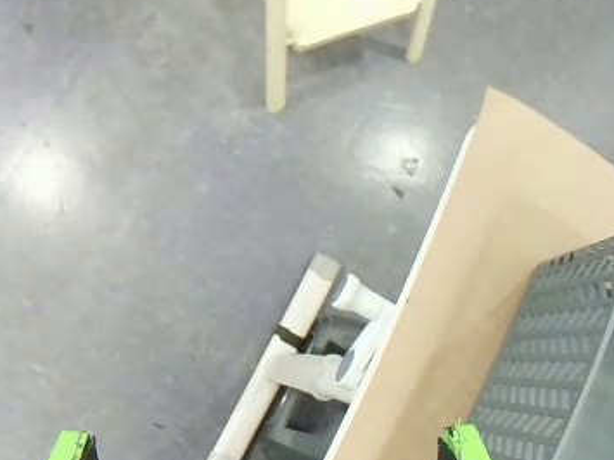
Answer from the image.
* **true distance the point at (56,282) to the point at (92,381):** 21.2 centimetres
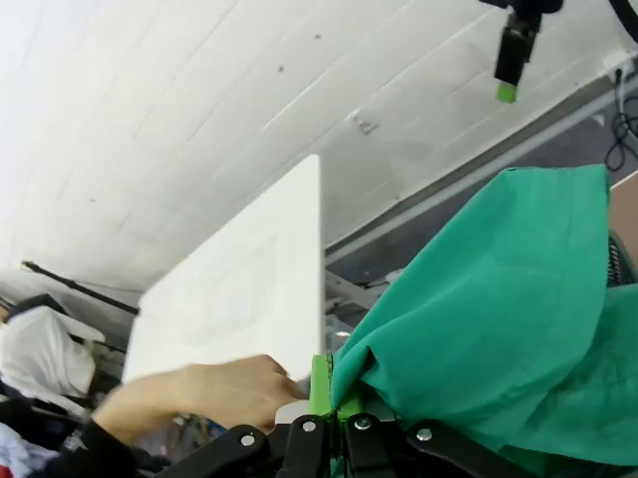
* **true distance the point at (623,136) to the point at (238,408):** 160.5 centimetres
